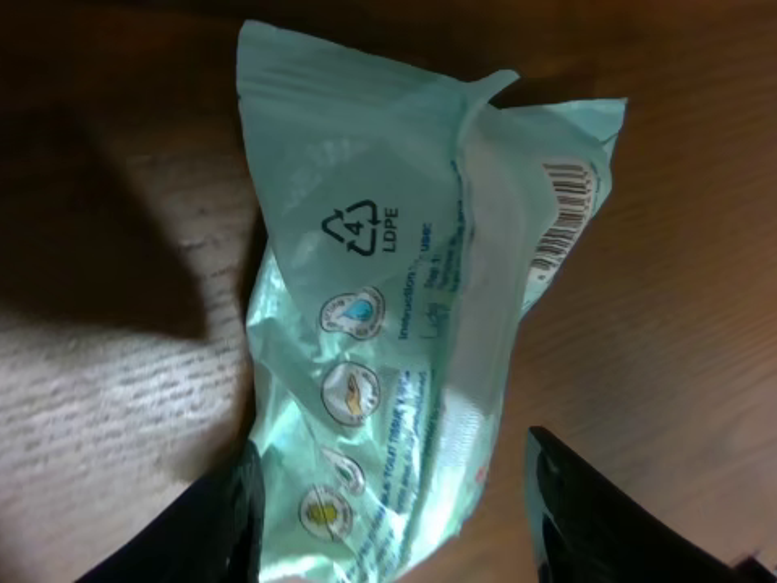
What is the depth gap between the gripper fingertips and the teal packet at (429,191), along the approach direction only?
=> 0.6 in
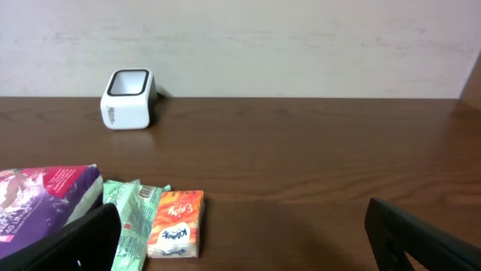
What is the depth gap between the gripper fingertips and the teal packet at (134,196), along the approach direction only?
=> 6.0 in
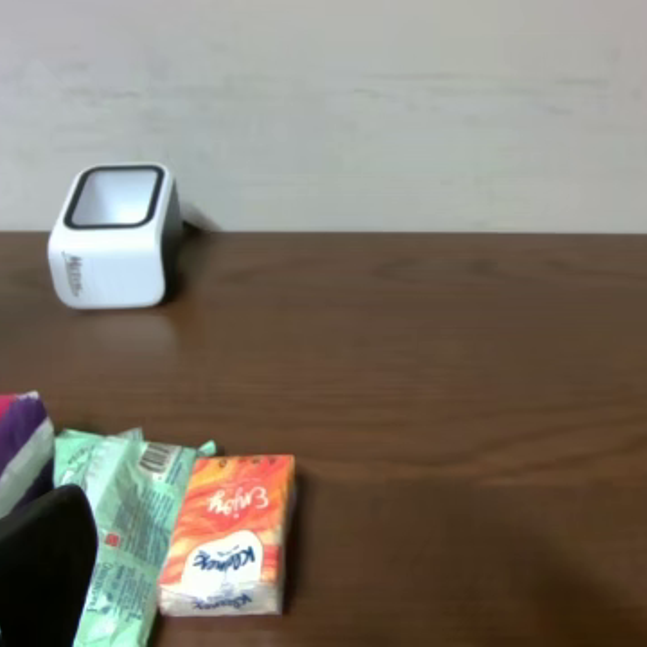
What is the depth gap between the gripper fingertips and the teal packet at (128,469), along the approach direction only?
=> 6.0 in
